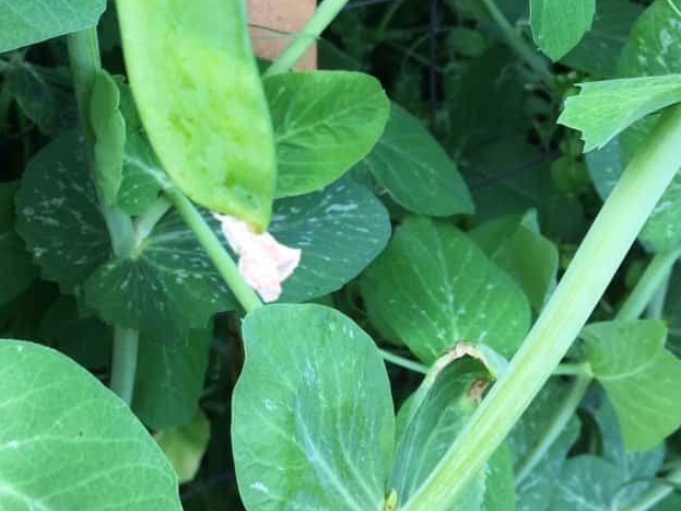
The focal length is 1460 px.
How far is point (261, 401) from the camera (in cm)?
31.5
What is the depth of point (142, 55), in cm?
20.4
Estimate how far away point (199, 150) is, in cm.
20.4
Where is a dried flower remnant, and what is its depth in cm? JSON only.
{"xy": [259, 257], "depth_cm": 23.0}
